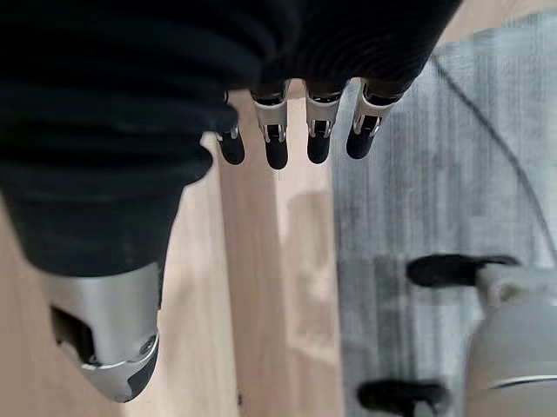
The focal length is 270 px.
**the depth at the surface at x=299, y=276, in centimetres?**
It's roughly 58.4 cm from the lens.

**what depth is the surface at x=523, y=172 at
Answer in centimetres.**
51.2 cm, roughly.

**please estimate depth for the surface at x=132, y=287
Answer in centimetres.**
6.1 cm, roughly.

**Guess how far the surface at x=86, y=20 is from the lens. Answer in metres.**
About 0.041 m from the camera.

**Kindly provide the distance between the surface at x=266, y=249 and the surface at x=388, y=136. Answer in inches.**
Just about 14.0 in.

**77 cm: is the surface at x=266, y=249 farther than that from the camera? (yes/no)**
no

